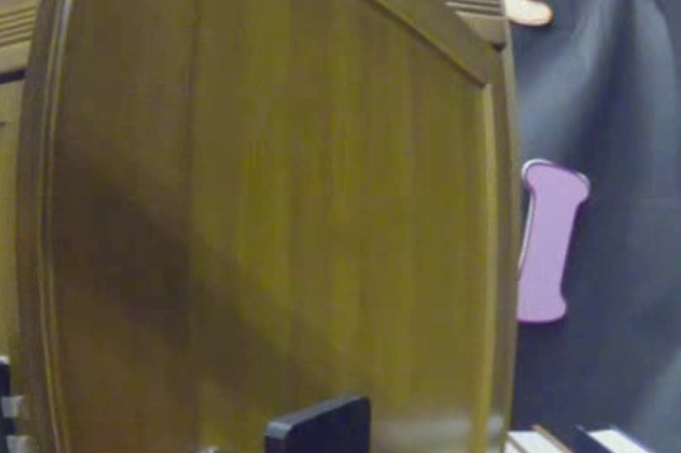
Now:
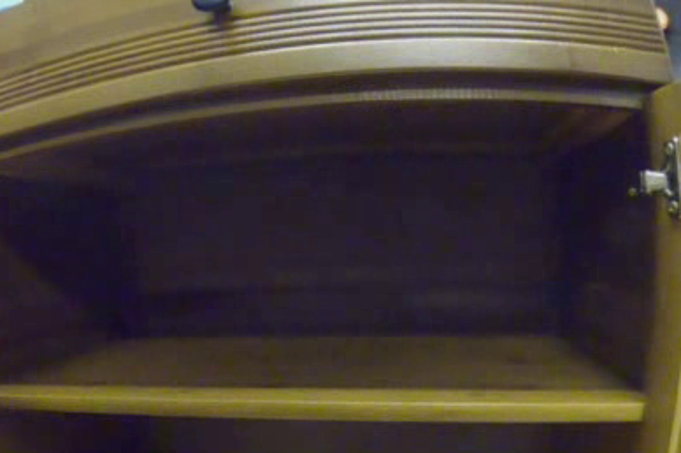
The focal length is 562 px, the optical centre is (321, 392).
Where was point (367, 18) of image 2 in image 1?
out of view
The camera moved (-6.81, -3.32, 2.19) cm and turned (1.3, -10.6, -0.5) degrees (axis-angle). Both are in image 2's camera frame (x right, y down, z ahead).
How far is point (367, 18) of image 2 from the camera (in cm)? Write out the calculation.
In image 1: out of view, so can't triangulate
Depth ≈ 28.7 cm
